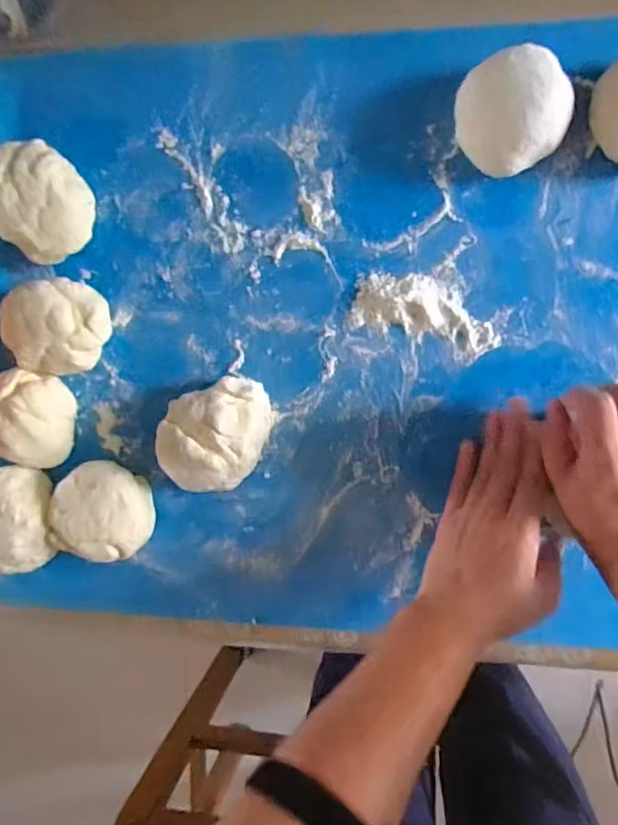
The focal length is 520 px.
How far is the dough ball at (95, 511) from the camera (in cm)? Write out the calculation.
Edge pixels: (48, 511), (155, 511)
Actual span ≈ 9.4 cm
Span in pixels = 155 − 48 = 107 px
Depth = focal length × actual span ÷ span in pixels = 520 × 9.4 ÷ 107 = 45.7 cm
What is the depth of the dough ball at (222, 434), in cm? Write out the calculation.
Edge pixels: (155, 434), (270, 434)
Actual span ≈ 9.6 cm
Span in pixels = 270 − 155 = 115 px
Depth = focal length × actual span ÷ span in pixels = 520 × 9.6 ÷ 115 = 43.4 cm
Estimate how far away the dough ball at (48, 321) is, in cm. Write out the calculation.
Edge pixels: (0, 327), (112, 327)
Actual span ≈ 9.7 cm
Span in pixels = 112 − 0 = 112 px
Depth = focal length × actual span ÷ span in pixels = 520 × 9.7 ÷ 112 = 45.0 cm
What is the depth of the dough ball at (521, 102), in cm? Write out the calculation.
Edge pixels: (514, 45), (514, 176)
Actual span ≈ 9.5 cm
Span in pixels = 176 − 45 = 131 px
Depth = focal length × actual span ÷ span in pixels = 520 × 9.5 ÷ 131 = 37.7 cm
